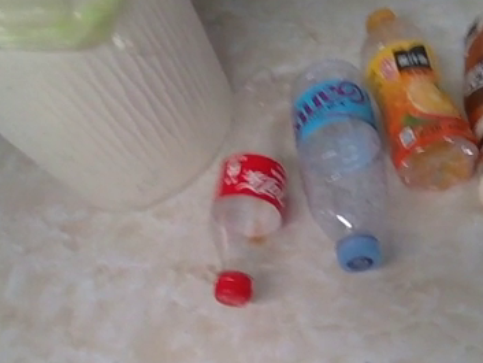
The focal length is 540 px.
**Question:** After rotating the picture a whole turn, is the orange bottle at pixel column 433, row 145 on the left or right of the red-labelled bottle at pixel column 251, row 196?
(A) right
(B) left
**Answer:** A

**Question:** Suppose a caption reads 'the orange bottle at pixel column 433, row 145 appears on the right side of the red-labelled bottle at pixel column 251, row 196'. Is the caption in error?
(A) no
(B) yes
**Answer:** A

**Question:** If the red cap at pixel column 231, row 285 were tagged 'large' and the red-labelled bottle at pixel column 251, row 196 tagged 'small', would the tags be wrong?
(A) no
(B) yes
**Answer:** B

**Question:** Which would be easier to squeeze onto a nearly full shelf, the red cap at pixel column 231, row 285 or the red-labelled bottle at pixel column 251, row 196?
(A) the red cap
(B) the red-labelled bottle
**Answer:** A

